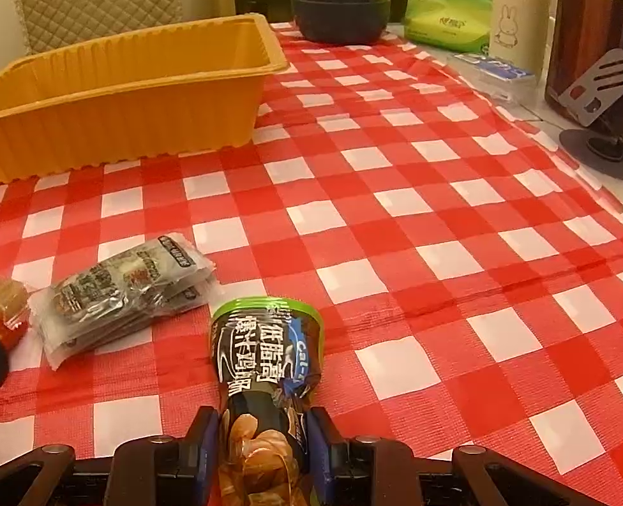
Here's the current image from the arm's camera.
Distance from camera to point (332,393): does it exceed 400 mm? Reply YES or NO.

NO

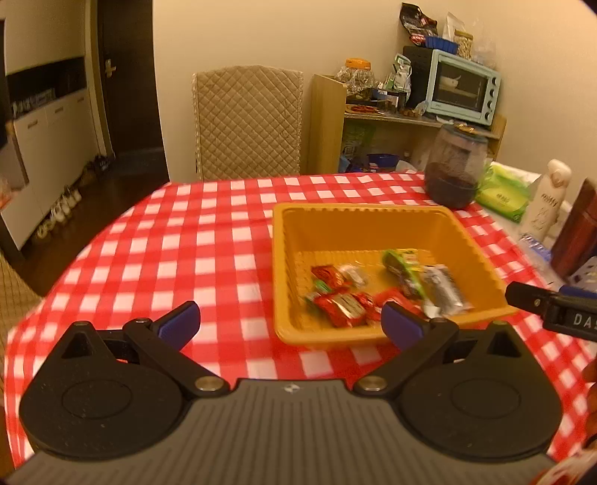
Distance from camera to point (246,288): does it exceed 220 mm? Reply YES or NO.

YES

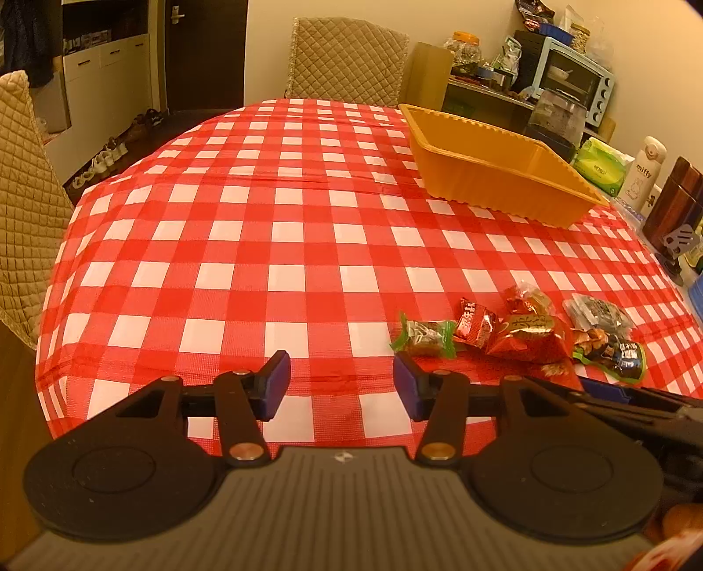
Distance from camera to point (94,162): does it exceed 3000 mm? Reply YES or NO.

NO

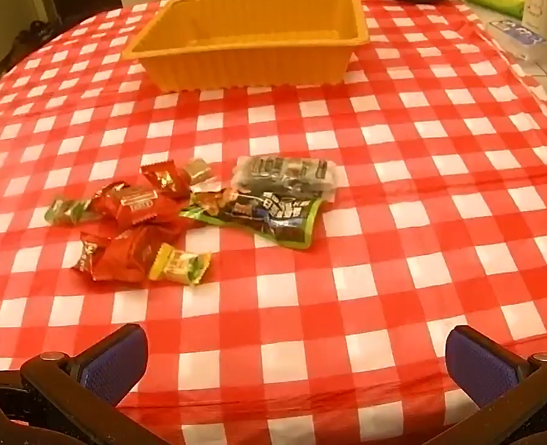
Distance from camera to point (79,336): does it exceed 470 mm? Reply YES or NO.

NO

